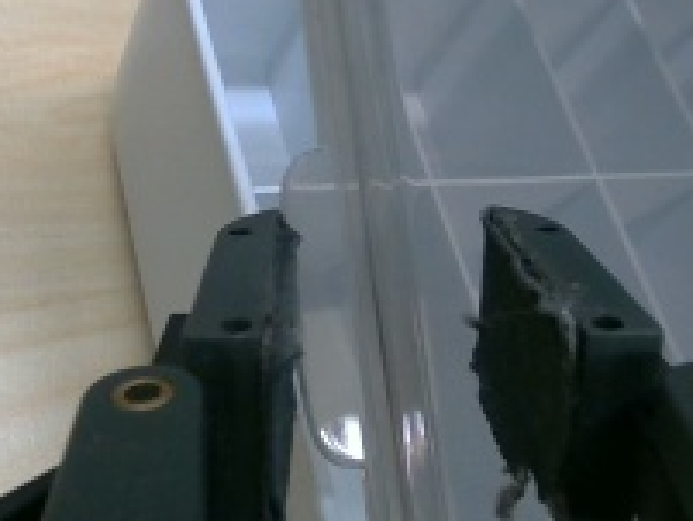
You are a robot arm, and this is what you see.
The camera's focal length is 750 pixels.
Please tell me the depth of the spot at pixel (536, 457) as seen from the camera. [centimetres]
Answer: 8.3
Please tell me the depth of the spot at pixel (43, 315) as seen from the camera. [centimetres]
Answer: 18.1
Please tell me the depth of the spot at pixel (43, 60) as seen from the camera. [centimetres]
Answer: 20.8
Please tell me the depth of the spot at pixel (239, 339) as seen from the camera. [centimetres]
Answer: 7.4
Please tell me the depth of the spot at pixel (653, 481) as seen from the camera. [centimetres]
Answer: 7.1
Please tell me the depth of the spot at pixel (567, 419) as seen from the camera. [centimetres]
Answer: 7.5
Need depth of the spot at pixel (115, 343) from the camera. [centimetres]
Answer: 18.7
